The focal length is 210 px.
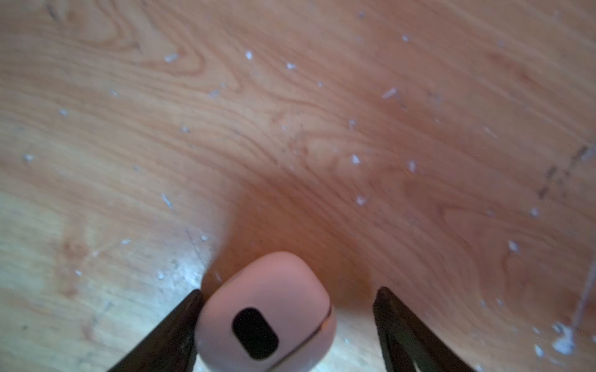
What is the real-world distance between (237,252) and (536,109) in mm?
154

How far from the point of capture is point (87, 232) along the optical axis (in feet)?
0.310

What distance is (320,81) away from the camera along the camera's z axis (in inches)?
3.67

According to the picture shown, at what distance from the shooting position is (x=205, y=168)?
9.4 cm

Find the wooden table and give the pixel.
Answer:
(290,112)

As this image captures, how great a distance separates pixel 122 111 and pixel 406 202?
13.4 centimetres

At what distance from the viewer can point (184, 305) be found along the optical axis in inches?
3.19

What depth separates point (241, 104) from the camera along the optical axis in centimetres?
9.3

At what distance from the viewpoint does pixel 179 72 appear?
0.297ft

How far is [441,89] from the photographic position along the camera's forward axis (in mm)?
96

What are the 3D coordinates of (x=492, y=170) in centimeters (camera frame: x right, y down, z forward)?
(9.6, -0.4, 10.0)

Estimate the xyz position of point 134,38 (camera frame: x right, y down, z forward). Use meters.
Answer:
(-0.067, -0.057, 0.089)

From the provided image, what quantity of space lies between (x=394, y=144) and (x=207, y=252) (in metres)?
0.099

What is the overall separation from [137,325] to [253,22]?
0.140 meters

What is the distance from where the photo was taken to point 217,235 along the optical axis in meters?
0.097
